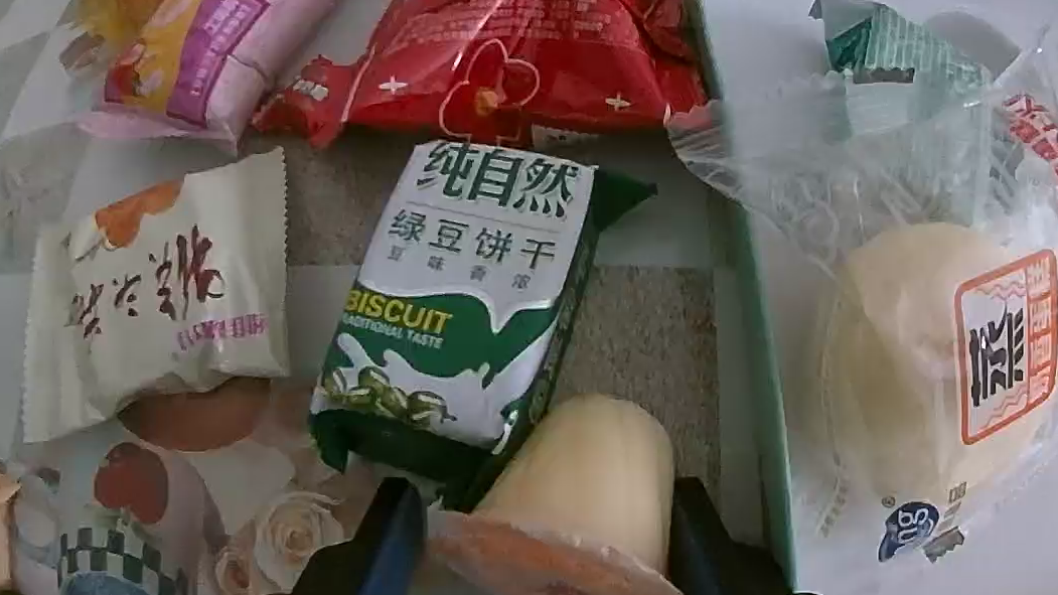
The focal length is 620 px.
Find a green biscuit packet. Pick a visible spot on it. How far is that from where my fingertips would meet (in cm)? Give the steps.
Where the fingertips would meet: pixel (542, 499), depth: about 12.9 cm
Green biscuit packet: pixel (445, 352), depth: about 11.1 cm
Ahead = object depth - fingertip depth = 11.1 - 12.9 = -1.8 cm
Right of the fingertips: about -1.8 cm
Down from the fingertips: about -3.2 cm
Straight-line distance = sqrt(ahead^2 + right^2 + down^2) = sqrt((-1.8)^2 + (-1.8)^2 + (-3.2)^2) = 4.1 cm
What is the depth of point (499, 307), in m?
0.113
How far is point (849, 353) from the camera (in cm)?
9.0
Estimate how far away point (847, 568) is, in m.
0.116
